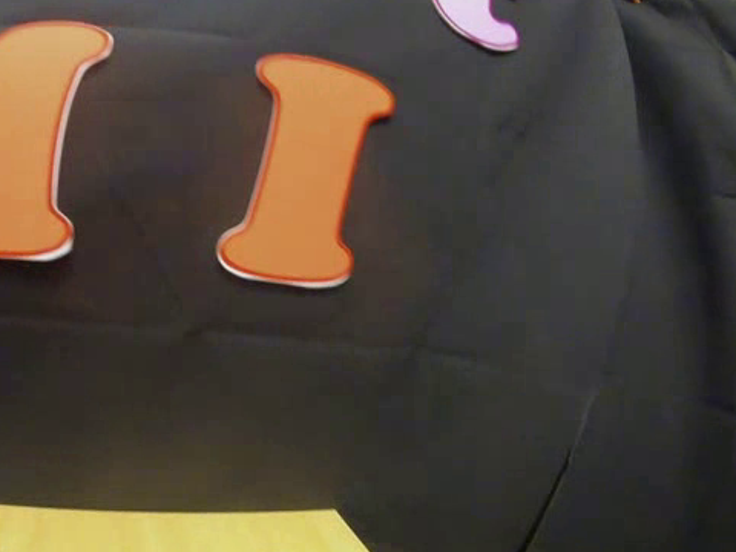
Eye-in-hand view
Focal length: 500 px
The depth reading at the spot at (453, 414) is 679 mm.
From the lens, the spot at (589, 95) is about 669 mm away.
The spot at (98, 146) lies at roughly 422 mm from the camera.
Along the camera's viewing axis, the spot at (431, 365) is 657 mm out.
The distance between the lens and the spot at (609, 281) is 713 mm.
